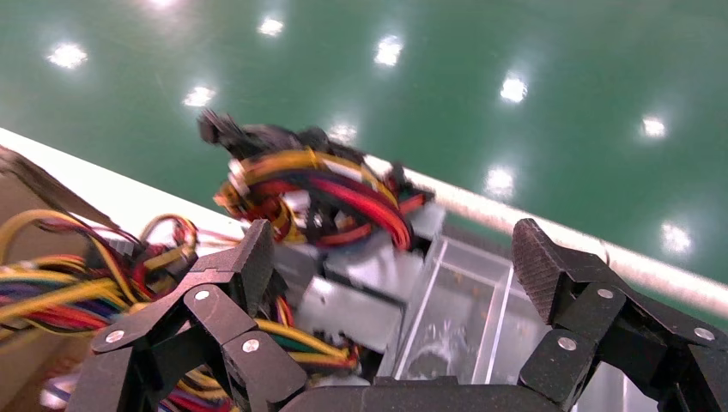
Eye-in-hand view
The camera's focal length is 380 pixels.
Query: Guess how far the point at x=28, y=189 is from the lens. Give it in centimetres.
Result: 26.4 cm, roughly.
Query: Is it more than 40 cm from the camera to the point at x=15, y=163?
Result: no
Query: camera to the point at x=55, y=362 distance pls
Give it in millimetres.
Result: Close to 311 mm.
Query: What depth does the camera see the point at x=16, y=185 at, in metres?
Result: Estimated at 0.256 m.
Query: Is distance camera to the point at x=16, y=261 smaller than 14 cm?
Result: no
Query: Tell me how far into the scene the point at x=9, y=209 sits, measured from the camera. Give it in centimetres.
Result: It's 25.1 cm away.
